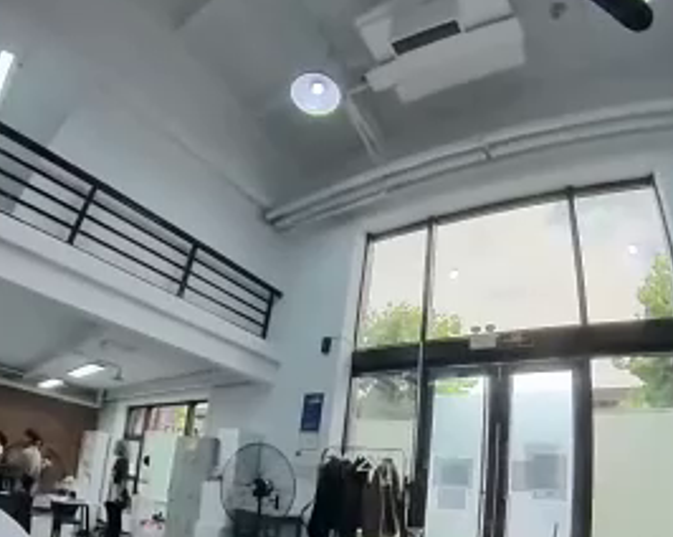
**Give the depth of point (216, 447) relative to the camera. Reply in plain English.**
I'd say 14.3ft.

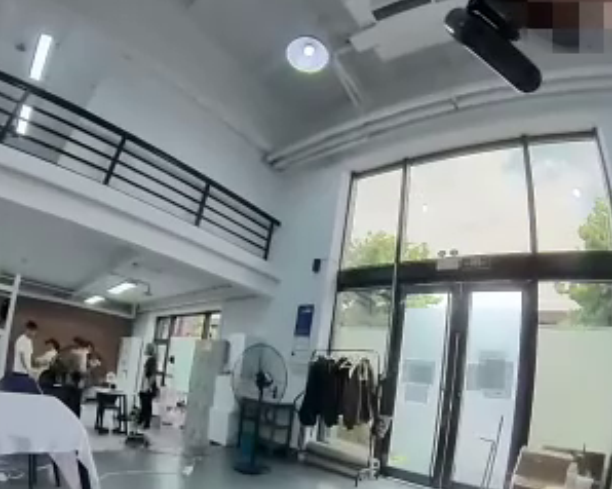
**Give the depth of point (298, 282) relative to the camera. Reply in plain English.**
I'd say 15.3ft.

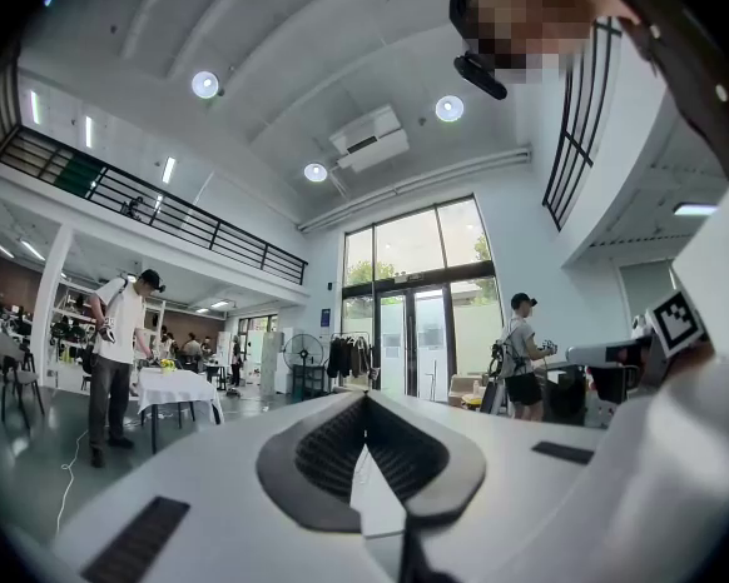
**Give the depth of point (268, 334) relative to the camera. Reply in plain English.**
I'd say 16.4ft.

